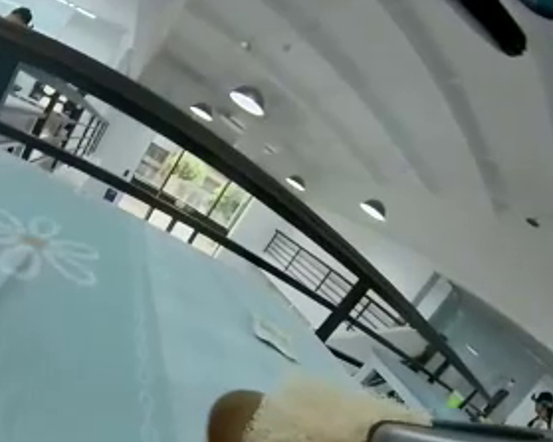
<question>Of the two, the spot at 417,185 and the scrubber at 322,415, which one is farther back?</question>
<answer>The spot at 417,185 is deeper.</answer>
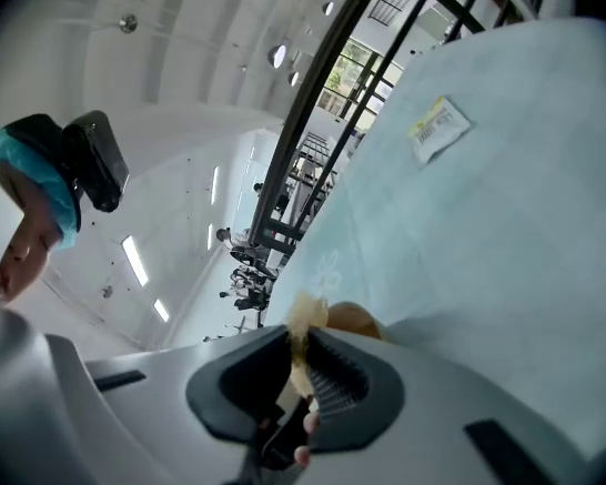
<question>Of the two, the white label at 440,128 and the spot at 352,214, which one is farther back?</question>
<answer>The spot at 352,214 is deeper.</answer>
